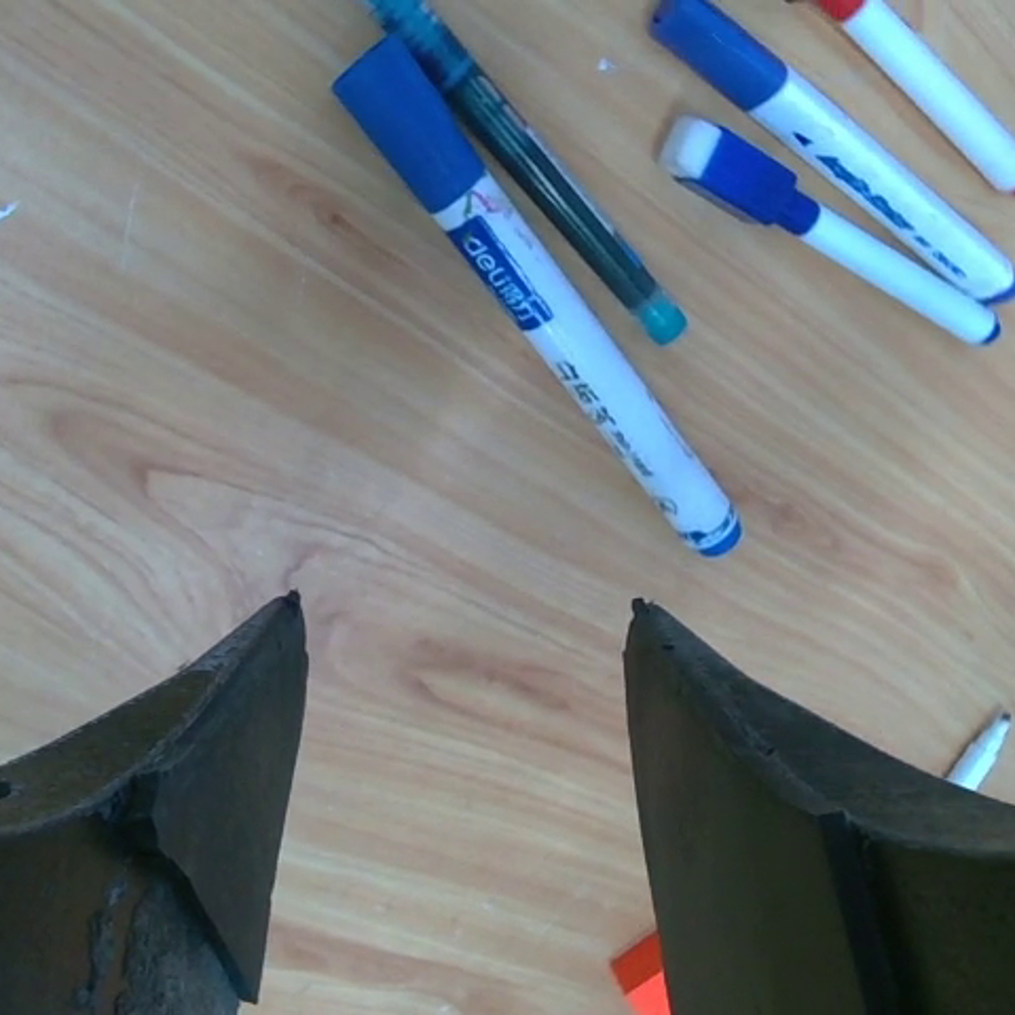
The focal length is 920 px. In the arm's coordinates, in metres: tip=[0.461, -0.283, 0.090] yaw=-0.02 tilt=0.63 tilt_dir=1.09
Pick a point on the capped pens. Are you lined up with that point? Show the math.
Capped pens: pixel (557, 341)
Spot straight below the gripper: (371, 491)
Offset right in the picture ≈ 0.039 m
Offset up in the picture ≈ 0.036 m
Picture right, in the arm's axes = (cos(yaw), sin(yaw)) = (cos(-0.02), sin(-0.02)) = (1.000, -0.020)
Picture up, in the arm's axes = (-sin(yaw), cos(yaw)) = (0.020, 1.000)
Move = offset right × picture right + offset up × picture up = 0.039 × (1.000, -0.020) + 0.036 × (0.020, 1.000) = (0.040, 0.035) m
Target = tip + move = (0.461, -0.283) + (0.040, 0.035) = (0.501, -0.248) m
Distance to move = √(0.040² + 0.035²) = 0.053 m
Lined up (within 0.02 m)? 0.053 ≥ 0.02, so no
